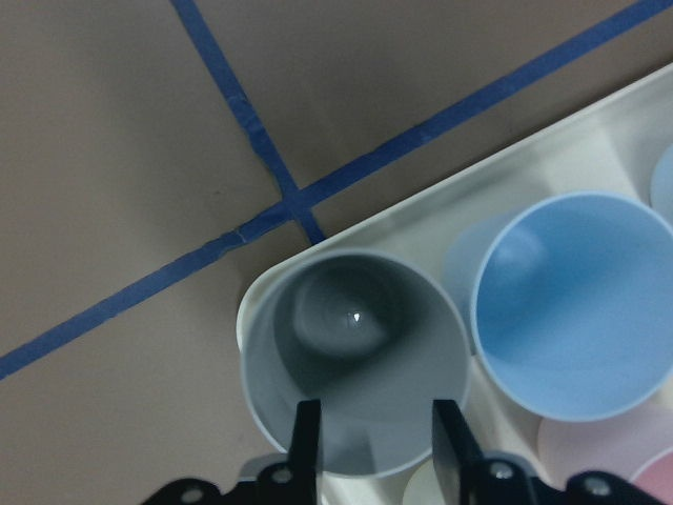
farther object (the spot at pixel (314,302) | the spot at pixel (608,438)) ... The spot at pixel (314,302)
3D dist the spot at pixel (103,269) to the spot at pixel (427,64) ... 18 centimeters
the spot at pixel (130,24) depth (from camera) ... 23 centimeters
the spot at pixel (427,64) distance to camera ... 23 centimeters
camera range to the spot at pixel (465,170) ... 23 centimeters
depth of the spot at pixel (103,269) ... 24 centimeters
